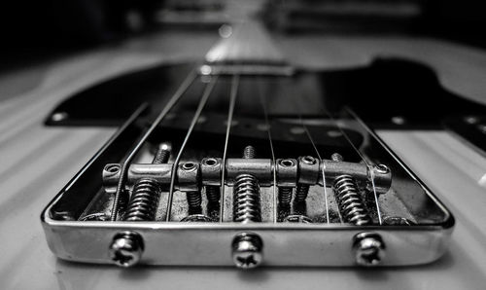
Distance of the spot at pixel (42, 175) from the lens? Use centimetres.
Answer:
Around 13.4 centimetres.
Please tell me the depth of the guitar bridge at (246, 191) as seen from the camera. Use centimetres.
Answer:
Around 10.0 centimetres.
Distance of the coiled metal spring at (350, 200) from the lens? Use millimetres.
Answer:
Around 98 millimetres.
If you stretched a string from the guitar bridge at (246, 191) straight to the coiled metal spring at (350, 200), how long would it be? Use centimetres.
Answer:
Around 2.1 centimetres.
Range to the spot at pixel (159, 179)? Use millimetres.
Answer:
Around 105 millimetres.
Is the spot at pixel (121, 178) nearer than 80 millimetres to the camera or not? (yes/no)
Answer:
No.
